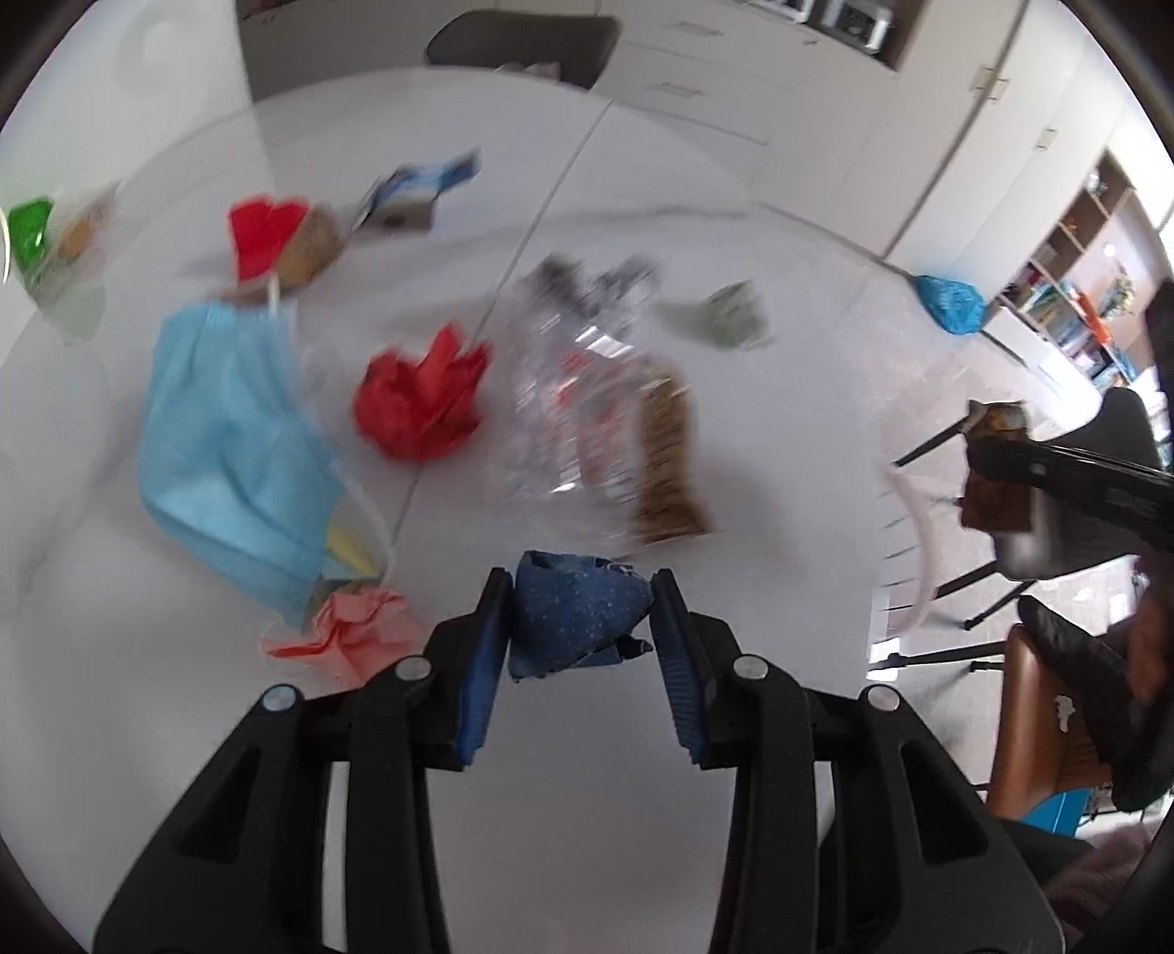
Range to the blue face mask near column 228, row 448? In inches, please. approximately 4.5 in
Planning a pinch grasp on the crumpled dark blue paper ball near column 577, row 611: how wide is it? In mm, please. approximately 31 mm
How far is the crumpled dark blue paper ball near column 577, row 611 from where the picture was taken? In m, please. approximately 0.100 m
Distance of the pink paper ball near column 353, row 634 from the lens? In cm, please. approximately 14.9 cm
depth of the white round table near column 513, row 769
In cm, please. approximately 15.2 cm
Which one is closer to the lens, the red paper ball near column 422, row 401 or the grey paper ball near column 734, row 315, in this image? the red paper ball
